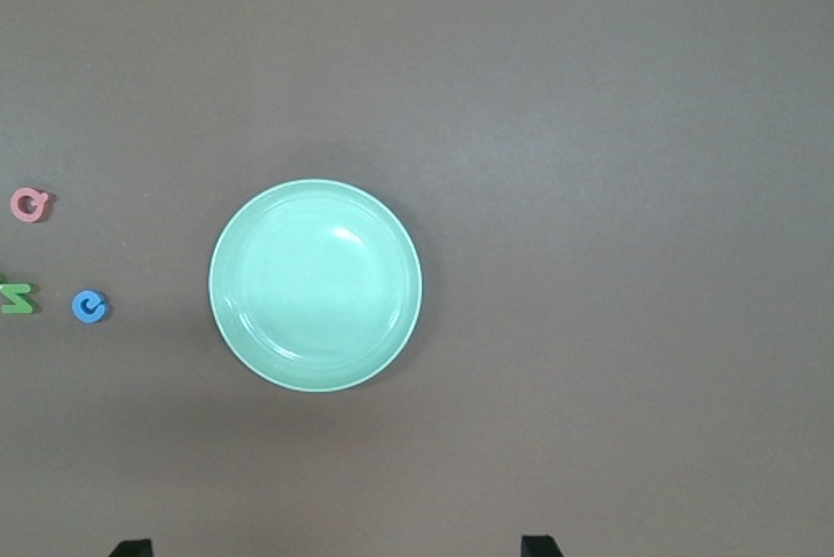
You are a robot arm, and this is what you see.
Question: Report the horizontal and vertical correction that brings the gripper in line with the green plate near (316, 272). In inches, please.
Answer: Move the gripper 1.8 inches left and 2.2 inches up.

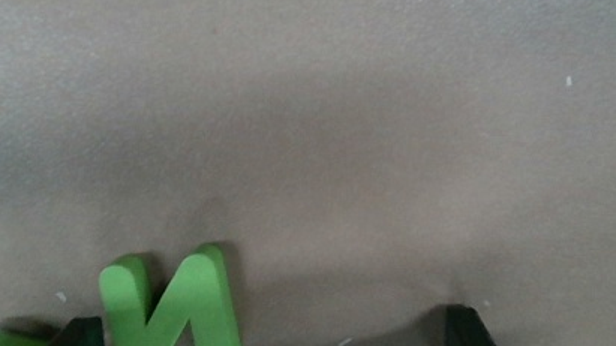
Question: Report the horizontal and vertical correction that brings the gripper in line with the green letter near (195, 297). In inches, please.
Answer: Move the gripper 0.7 inches left and 0.6 inches up.

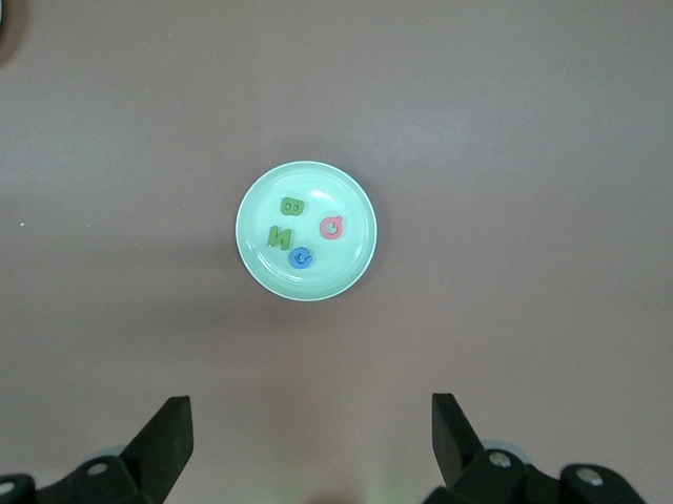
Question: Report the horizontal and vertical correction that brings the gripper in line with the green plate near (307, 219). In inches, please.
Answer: Move the gripper 1.2 inches left and 2.3 inches up.

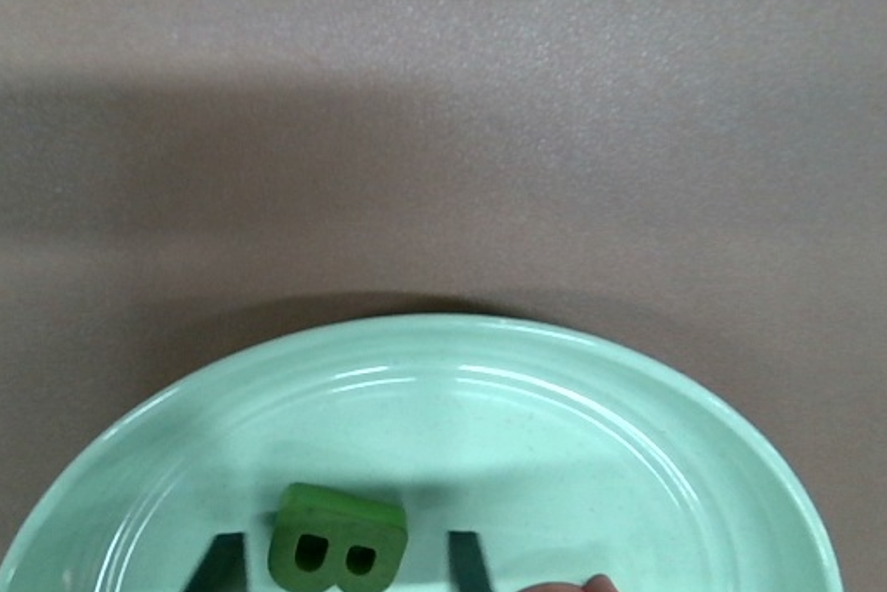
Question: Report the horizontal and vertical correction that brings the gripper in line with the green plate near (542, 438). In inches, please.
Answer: Move the gripper 1.8 inches right and 1.3 inches up.

